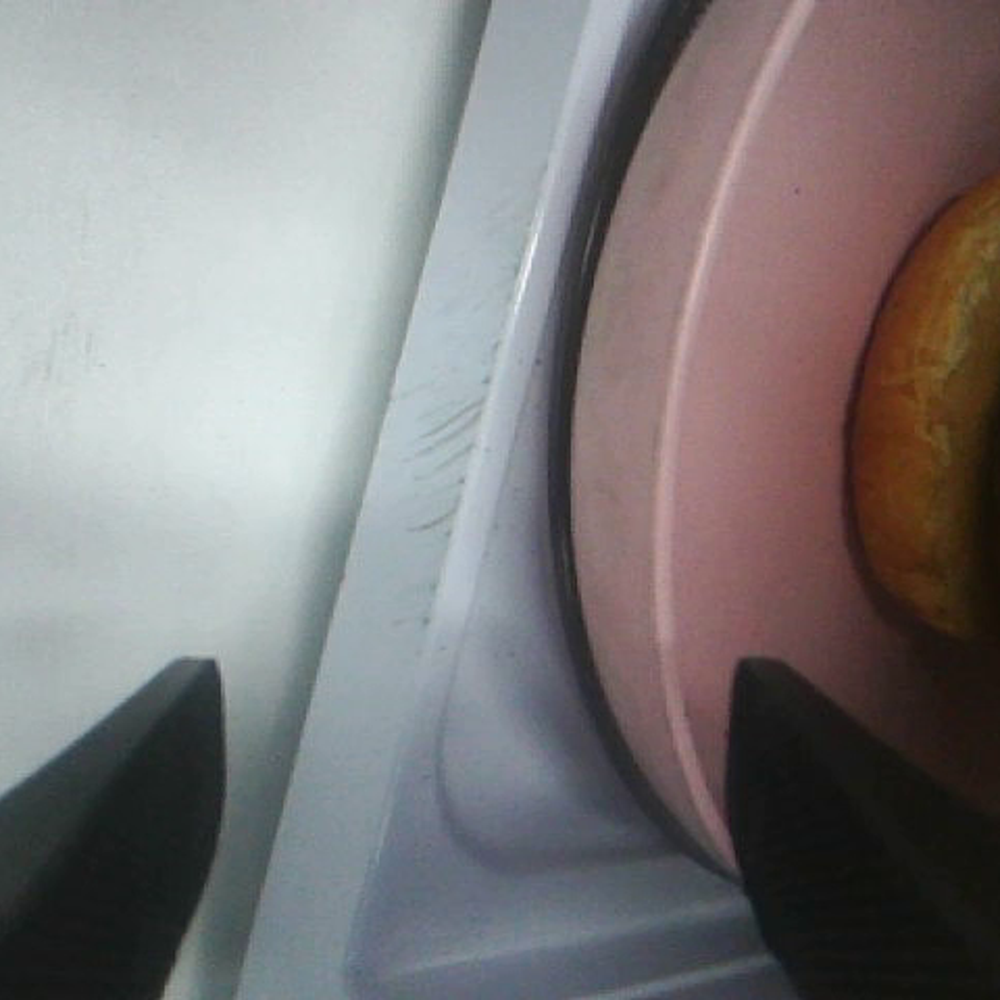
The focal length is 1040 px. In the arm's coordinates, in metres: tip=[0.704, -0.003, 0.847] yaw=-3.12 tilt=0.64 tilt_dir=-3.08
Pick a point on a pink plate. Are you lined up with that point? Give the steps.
Pink plate: pixel (590, 376)
Spot straight below the gripper: (177, 499)
Gap right in the image ≈ 0.038 m
Gap up in the image ≈ 0.031 m
Image right, in the arm's axes = (cos(yaw), sin(yaw)) = (cos(-3.12), sin(-3.12)) = (-1.000, -0.022)
Image up, in the arm's axes = (-sin(yaw), cos(yaw)) = (0.022, -1.000)
Move = gap right × image right + gap up × image up = 0.038 × (-1.000, -0.022) + 0.031 × (0.022, -1.000) = (-0.037, -0.032) m
Goal = tip + move = (0.704, -0.003) + (-0.037, -0.032) = (0.667, -0.035) m
Length of the move = √((-0.037)² + (-0.032)²) = 0.049 m
Lined up (within 0.02 m)? 0.049 ≥ 0.02, so no
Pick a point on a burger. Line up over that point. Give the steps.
Burger: pixel (948, 459)
Spot straight below the gripper: (177, 499)
Gap right in the image ≈ 0.123 m
Gap up in the image ≈ 0.004 m
Image right, in the arm's axes = (cos(yaw), sin(yaw)) = (cos(-3.12), sin(-3.12)) = (-1.000, -0.022)
Image up, in the arm's axes = (-sin(yaw), cos(yaw)) = (0.022, -1.000)
Move = gap right × image right + gap up × image up = 0.123 × (-1.000, -0.022) + 0.004 × (0.022, -1.000) = (-0.123, -0.007) m
Goal = tip + move = (0.704, -0.003) + (-0.123, -0.007) = (0.581, -0.010) m
Length of the move = √((-0.123)² + (-0.007)²) = 0.123 m
Already lined up (within 0.02 m)? 0.123 ≥ 0.02, so no
